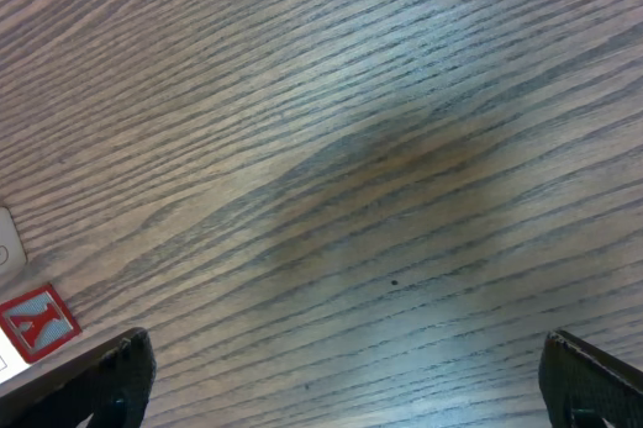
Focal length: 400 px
Q1. How close are the fingertips to the red-bordered block, distance-wise?
A. 16.7 cm B. 28.9 cm
A1. A

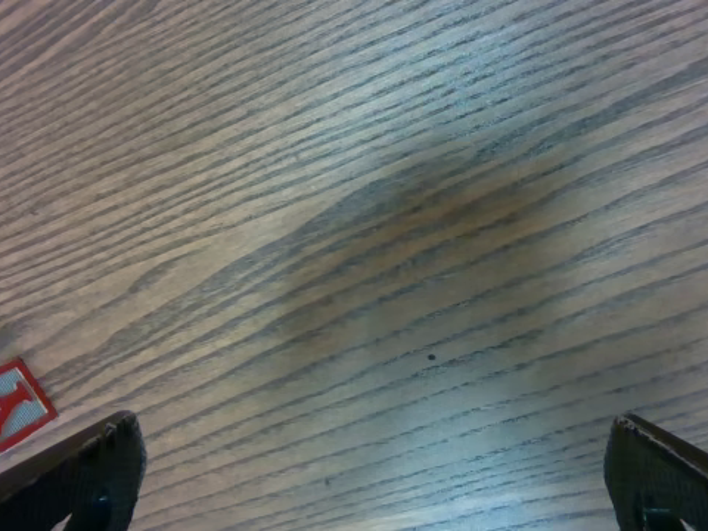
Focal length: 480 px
Q2. How close are the fingertips to the red-bordered block, distance-wise?
A. 28.5 cm B. 16.6 cm
A2. B

